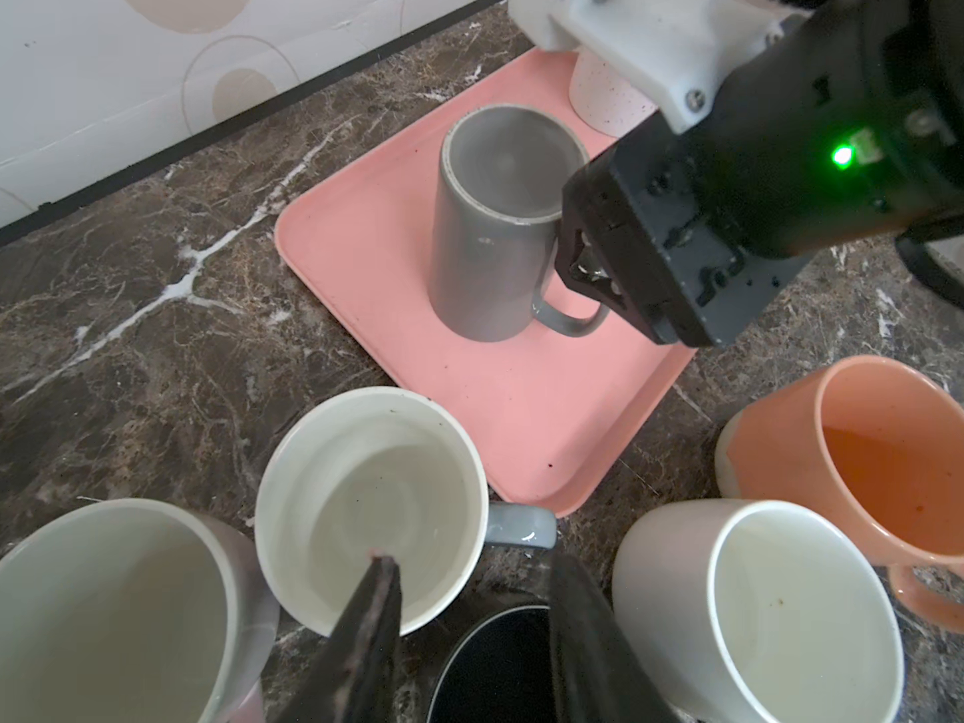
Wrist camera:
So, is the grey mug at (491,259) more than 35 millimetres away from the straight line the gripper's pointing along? No.
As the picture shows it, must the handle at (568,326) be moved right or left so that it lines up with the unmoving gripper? Left.
